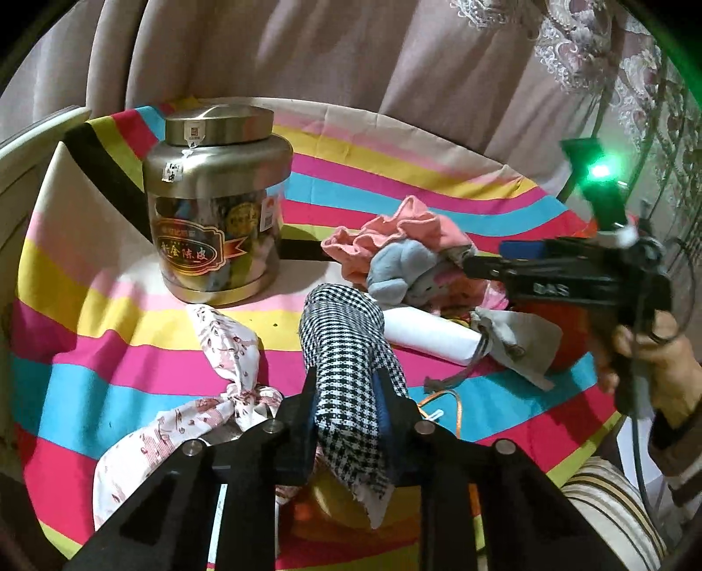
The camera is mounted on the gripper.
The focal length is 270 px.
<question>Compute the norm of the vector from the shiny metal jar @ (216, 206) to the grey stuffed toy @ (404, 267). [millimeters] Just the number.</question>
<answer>145</answer>
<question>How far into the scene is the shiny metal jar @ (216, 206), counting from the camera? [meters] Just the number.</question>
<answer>0.167</answer>
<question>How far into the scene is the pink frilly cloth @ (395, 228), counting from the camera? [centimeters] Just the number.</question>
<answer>19.2</answer>
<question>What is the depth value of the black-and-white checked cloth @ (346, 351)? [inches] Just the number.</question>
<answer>4.8</answer>
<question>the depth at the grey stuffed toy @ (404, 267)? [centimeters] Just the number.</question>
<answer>19.8</answer>
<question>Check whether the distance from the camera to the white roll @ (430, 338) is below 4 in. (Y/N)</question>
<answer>N</answer>
